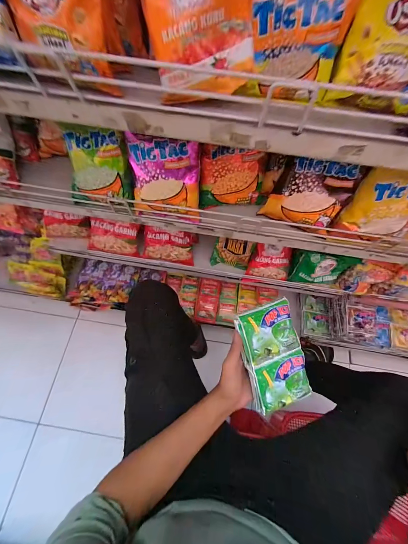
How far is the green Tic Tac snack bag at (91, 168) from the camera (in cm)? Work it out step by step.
Opposite edges: (95, 127), (95, 202)
Physical size: about 12.6 cm
Apparent size = 202 - 127 = 75 px
Focal length: about 220 px
Depth = focal length * physical size / apparent size = 220 * 12.6 / 75 = 37.0 cm
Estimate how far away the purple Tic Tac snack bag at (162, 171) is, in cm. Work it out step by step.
Opposite edges: (162, 137), (162, 216)
Physical size: about 13.3 cm
Apparent size = 216 - 137 = 79 px
Depth = focal length * physical size / apparent size = 220 * 13.3 / 79 = 37.0 cm
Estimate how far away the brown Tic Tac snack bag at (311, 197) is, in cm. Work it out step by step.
Opposite edges: (257, 213), (366, 168)
Physical size: about 19.9 cm
Apparent size = sqrt((366 - 257)^2 + (213 - 168)^2) = 118 px
Depth = focal length * physical size / apparent size = 220 * 19.9 / 118 = 37.1 cm
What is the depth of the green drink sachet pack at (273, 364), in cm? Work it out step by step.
Opposite edges: (260, 306), (283, 407)
Physical size: about 16.9 cm
Apparent size = sqrt((283 - 260)^2 + (407 - 306)^2) = 104 px
Depth = focal length * physical size / apparent size = 220 * 16.9 / 104 = 35.7 cm
